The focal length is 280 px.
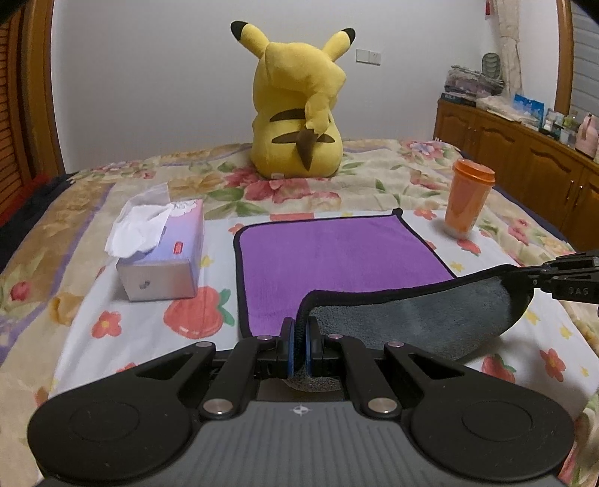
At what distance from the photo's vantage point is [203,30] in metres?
1.06

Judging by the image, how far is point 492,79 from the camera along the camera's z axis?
1245mm

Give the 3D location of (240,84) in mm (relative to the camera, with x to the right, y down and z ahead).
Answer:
(-351, -992, 1326)

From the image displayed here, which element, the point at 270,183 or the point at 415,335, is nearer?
the point at 415,335

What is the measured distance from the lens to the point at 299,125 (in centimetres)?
60.0

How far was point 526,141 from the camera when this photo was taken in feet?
3.31

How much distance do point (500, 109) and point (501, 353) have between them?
160.5cm

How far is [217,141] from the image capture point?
4.908 feet

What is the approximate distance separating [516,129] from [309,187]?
4.380ft

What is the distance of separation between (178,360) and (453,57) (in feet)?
7.50

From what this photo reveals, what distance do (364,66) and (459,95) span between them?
67.7 centimetres

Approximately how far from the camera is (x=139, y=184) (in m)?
0.63

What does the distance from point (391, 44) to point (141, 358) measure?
197.4 cm

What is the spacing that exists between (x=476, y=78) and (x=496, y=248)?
1.58 metres

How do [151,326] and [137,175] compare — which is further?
[137,175]

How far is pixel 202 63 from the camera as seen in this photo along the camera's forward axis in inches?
47.01

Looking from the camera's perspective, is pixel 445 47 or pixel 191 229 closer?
pixel 191 229

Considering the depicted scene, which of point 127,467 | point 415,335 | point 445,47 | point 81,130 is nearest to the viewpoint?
point 127,467

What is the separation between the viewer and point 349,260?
37.9 cm

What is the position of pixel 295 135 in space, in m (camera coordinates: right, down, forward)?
(-0.016, -0.287, 0.602)

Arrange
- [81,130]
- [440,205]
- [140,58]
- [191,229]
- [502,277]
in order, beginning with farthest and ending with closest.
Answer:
[81,130] > [140,58] > [440,205] > [191,229] > [502,277]

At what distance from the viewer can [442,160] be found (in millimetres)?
924

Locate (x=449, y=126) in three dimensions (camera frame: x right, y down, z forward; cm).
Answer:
(102.6, -92.9, 159.1)
